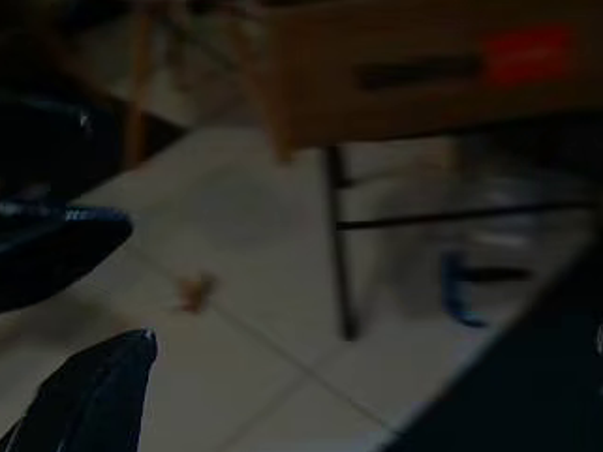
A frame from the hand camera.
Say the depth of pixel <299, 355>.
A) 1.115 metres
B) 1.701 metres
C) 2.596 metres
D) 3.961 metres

A)

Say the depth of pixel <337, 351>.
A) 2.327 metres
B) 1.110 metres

B)

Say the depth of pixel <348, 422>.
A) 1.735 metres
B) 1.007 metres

B)

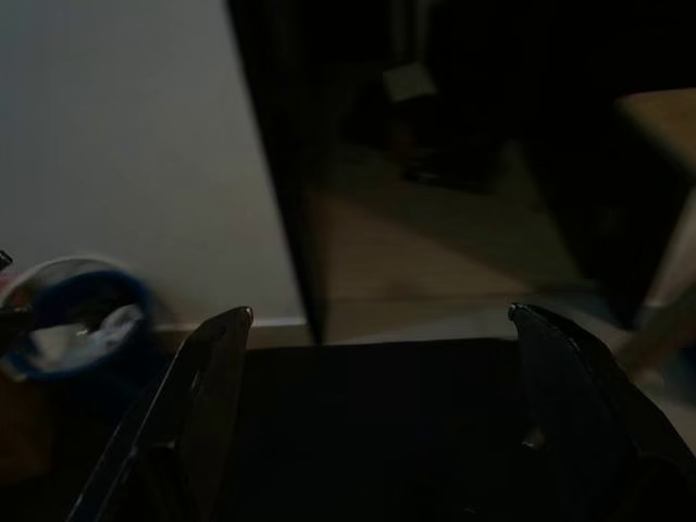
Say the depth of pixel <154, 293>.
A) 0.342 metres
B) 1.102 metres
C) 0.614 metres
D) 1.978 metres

B)

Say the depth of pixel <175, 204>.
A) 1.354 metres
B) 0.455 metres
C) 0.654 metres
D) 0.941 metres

D)

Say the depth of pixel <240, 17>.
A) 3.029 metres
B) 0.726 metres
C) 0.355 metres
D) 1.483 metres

B)

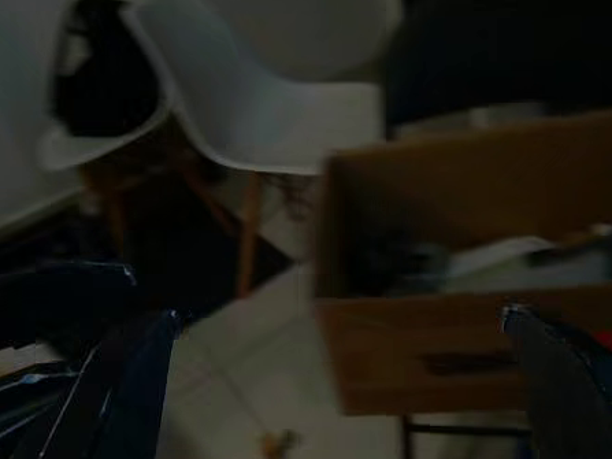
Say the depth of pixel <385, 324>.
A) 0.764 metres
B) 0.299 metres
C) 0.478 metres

C)

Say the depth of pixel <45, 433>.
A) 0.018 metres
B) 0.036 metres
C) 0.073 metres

C)

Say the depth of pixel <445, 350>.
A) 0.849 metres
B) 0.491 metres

B)

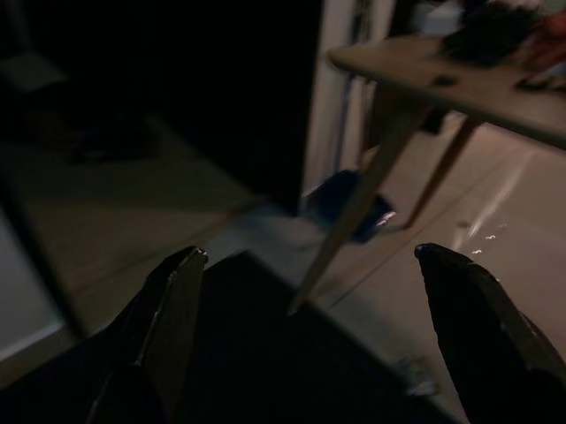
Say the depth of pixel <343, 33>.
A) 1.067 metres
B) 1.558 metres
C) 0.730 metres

A)

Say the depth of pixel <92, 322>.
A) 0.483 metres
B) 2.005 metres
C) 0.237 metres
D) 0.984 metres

D)

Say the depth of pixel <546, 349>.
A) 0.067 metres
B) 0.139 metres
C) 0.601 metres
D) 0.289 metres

A)

